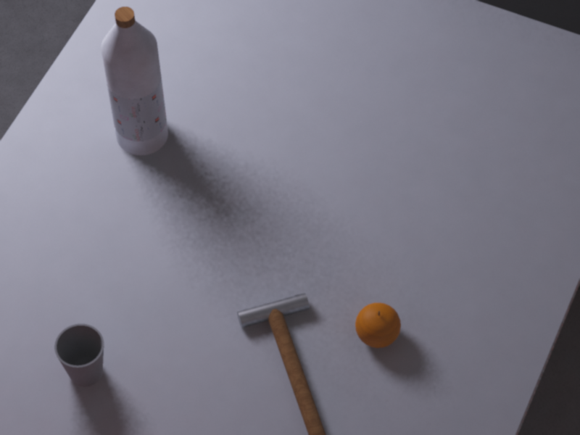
estimated depth of the hammer near x=288, y=351 = 7.8 feet.
pixel x=570, y=51 or pixel x=321, y=403 farther away = Pixel x=570, y=51.
the cup near x=81, y=353 depth from viewpoint = 7.8 feet.
the bottle near x=135, y=85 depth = 8.0 feet.
pixel x=91, y=341 depth estimate = 7.7 feet.
